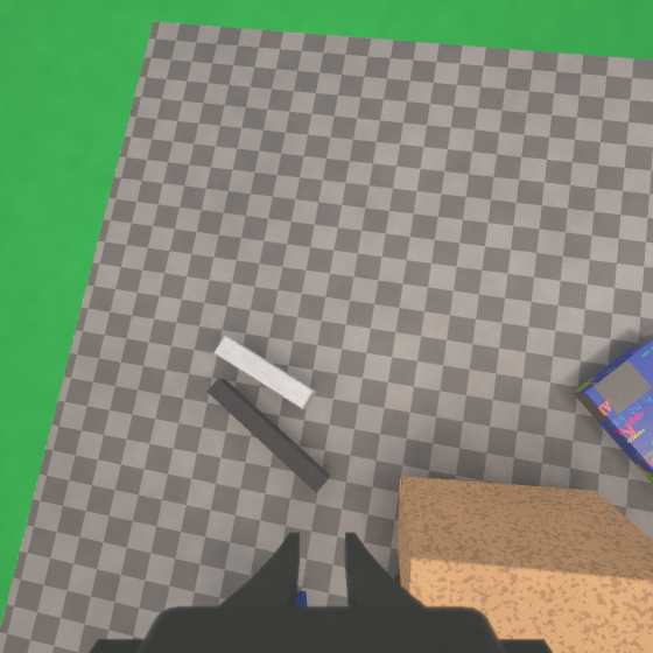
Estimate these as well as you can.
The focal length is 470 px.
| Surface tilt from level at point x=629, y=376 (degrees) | 0 |
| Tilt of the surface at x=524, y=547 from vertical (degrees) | 12 |
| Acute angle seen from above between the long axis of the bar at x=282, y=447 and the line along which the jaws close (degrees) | 41 |
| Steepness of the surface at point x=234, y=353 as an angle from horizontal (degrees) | 0 |
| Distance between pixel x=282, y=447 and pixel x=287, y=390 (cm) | 4.0 |
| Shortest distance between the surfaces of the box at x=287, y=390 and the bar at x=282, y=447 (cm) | 1.4 |
